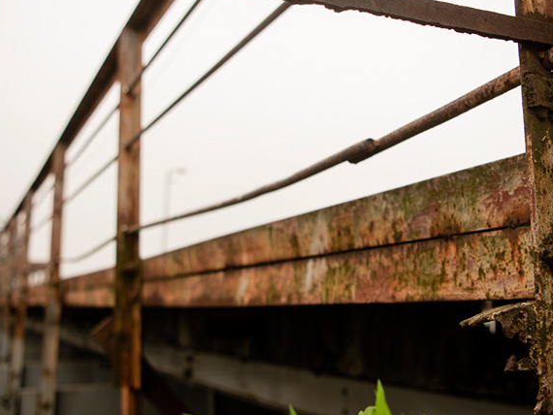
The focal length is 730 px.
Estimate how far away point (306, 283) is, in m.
3.054
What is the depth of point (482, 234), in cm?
222.9
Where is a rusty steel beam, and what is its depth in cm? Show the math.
Pixel: (352, 245)
Edge pixels: (33, 300), (528, 222)
Apparent size = sqrt((528 - 33)^2 + (300 - 222)^2) = 501 px
Actual size: about 180.0 cm
Distance = focal length * actual size / apparent size = 730 * 180.0 / 501 = 262.3 cm
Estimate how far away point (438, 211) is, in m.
2.380
